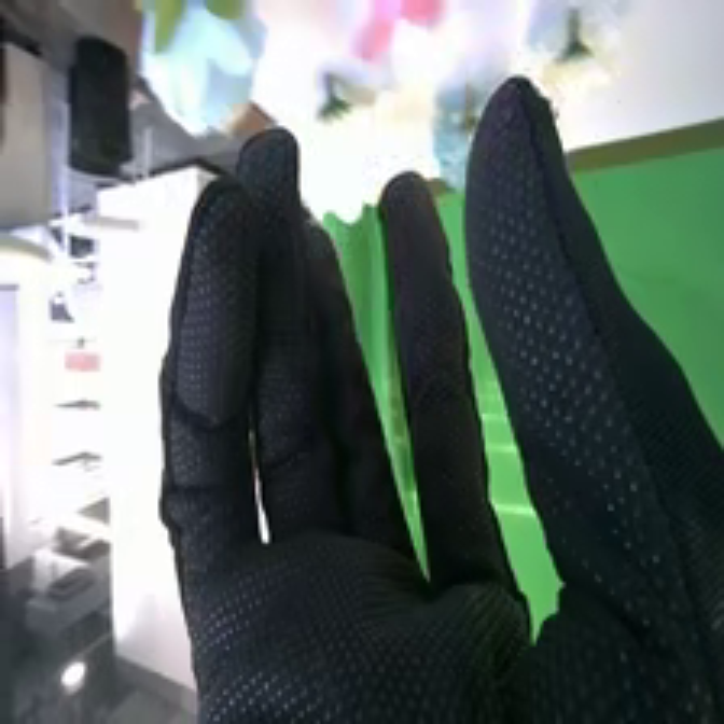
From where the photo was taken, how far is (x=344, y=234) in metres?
1.34

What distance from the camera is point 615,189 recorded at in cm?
102.5

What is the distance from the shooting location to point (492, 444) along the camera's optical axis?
1.19 metres

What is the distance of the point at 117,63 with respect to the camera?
1725 mm

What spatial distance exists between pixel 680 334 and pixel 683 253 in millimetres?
123

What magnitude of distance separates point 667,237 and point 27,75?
247.0cm

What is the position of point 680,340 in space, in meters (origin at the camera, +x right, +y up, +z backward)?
(0.860, 0.028, -0.988)

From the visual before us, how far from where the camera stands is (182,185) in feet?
8.87

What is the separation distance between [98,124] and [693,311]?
229.4 centimetres

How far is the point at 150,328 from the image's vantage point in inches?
111.71

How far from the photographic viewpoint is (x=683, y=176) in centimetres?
97.7

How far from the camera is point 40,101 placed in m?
1.65

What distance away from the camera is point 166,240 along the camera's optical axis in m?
2.76

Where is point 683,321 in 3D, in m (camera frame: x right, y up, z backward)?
(0.866, 0.058, -0.985)

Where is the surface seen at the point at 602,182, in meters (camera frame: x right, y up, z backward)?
(0.677, 0.284, -1.034)
